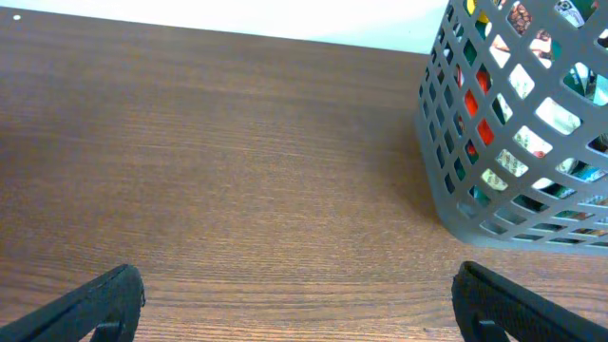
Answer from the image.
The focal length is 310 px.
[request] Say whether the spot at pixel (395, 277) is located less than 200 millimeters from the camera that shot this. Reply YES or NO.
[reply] NO
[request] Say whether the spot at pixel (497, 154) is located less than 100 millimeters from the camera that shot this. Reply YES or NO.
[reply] NO
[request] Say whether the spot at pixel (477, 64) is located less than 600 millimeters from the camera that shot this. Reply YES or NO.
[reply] YES
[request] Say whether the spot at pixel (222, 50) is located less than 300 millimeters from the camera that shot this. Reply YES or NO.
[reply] NO
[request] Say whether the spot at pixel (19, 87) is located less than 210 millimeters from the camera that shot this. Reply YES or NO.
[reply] NO
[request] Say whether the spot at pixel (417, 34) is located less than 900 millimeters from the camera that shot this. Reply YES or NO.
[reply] YES
